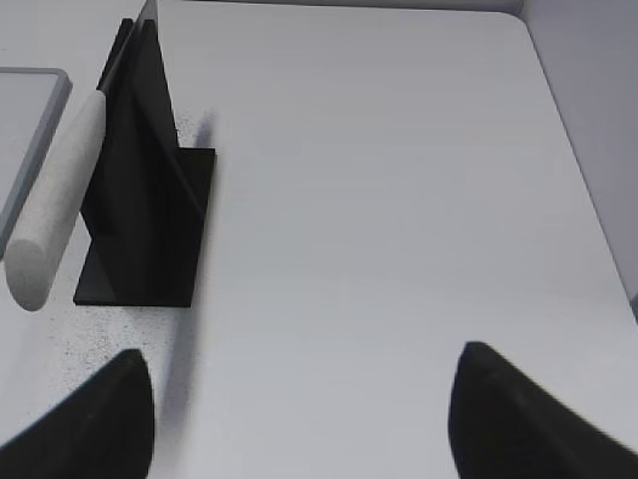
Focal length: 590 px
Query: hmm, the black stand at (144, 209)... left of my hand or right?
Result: Confirmed: left.
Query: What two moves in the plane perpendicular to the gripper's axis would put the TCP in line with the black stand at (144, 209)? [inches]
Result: Shift 4.0 inches to the left and 2.0 inches down.
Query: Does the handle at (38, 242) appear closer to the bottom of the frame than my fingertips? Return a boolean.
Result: False.
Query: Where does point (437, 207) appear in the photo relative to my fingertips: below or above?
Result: Point (437, 207) appears above the fingertips in the photo.
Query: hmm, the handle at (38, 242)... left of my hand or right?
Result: Confirmed: left.
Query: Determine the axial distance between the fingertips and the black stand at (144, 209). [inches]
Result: Estimated 10.7 inches.
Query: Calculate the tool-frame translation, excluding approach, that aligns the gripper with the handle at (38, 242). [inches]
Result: In the tool frame, pointing the fingers straight at the handle at (38, 242) calls for a shift of 4.4 inches to the left and 0.8 inches down.
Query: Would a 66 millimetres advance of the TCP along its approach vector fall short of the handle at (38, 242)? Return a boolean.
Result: True
